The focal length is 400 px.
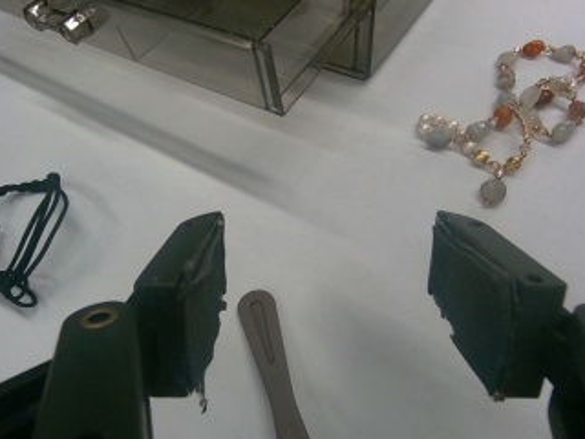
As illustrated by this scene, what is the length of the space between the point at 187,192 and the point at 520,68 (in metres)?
0.18

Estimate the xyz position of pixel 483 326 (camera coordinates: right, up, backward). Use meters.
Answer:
(0.037, -0.020, -0.075)

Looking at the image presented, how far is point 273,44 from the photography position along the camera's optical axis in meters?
0.13

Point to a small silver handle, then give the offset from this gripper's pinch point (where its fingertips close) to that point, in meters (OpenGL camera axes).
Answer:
(57, 19), offset (-0.112, 0.094, -0.060)

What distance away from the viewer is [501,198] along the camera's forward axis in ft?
0.50

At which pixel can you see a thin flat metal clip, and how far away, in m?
[265,352], 0.129 m

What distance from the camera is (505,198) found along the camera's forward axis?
0.16 meters

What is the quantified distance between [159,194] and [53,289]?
0.06m

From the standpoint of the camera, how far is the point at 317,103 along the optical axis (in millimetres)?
199

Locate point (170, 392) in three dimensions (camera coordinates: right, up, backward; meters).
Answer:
(-0.022, -0.031, -0.071)

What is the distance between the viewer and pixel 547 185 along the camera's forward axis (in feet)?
0.52

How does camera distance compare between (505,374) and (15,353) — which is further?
(15,353)

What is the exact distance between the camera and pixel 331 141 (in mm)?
183

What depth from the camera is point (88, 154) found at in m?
0.19

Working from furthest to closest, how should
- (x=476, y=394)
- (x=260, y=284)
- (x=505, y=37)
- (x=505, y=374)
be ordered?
1. (x=505, y=37)
2. (x=260, y=284)
3. (x=476, y=394)
4. (x=505, y=374)

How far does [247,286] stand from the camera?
0.15 meters

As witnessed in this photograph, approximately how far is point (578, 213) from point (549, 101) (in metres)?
0.06

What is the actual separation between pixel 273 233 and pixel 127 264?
59 mm

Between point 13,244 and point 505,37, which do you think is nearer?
point 13,244
